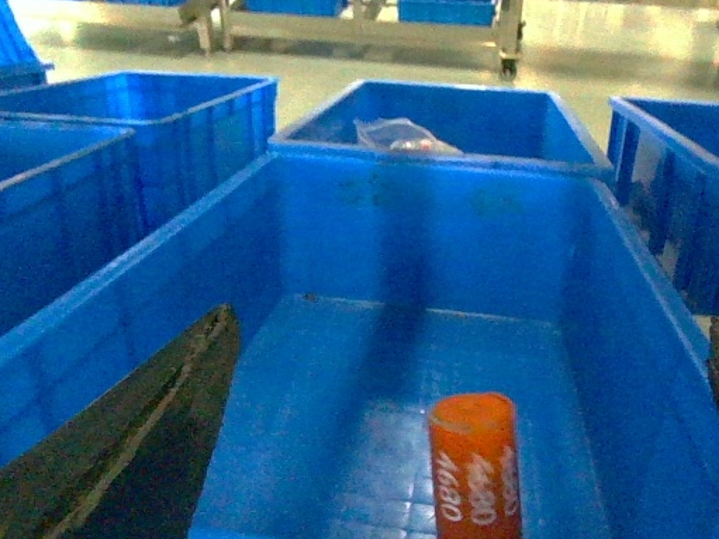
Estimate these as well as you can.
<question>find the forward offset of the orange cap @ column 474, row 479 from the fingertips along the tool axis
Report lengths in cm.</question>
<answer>7.2 centimetres.</answer>
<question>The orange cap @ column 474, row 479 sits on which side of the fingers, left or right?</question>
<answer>Right.</answer>
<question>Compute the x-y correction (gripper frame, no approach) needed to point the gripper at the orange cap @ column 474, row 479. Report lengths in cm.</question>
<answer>2.3 centimetres to the right, 13.5 centimetres down.</answer>
